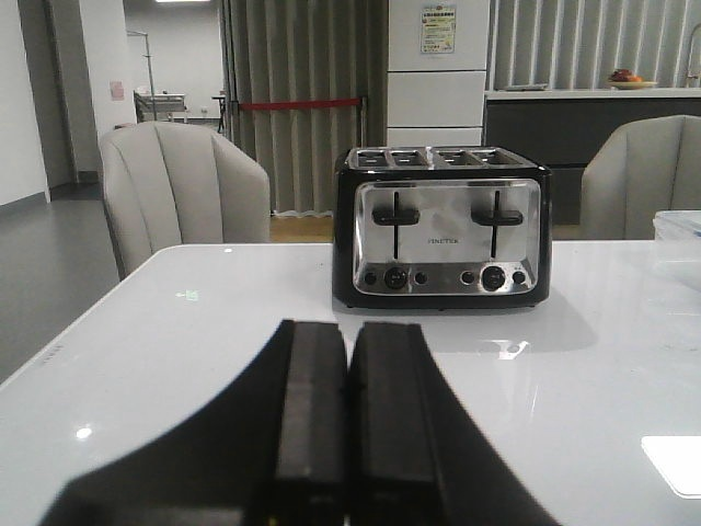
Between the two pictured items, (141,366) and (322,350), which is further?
(141,366)

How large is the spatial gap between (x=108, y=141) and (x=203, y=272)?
30.93 inches

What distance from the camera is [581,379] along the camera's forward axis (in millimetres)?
507

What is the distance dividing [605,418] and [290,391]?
43.9cm

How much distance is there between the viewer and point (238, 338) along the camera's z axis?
60.1 cm

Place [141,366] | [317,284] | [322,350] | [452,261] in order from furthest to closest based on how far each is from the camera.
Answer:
1. [317,284]
2. [452,261]
3. [141,366]
4. [322,350]

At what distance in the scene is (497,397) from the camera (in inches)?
18.88

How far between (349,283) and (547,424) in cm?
28.1

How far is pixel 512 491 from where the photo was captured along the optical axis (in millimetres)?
69

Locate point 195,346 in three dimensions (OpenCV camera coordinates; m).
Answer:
(-0.168, 0.117, 0.582)

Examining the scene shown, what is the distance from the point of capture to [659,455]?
40.4 centimetres

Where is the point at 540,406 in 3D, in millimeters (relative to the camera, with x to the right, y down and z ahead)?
(163, 144, 466)

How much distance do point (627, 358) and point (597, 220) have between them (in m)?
1.198

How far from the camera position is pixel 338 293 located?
661mm

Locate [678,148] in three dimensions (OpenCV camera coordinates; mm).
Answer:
(978, -270, 1620)

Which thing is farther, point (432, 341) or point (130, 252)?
point (130, 252)

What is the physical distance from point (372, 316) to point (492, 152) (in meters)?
0.289

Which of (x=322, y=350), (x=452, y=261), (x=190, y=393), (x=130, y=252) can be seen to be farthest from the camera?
(x=130, y=252)

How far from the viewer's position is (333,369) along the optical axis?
0.097 metres

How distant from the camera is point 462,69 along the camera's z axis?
3.244 metres

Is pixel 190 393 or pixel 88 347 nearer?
pixel 190 393

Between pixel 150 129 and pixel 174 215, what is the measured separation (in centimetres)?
24.7

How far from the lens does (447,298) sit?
0.639m
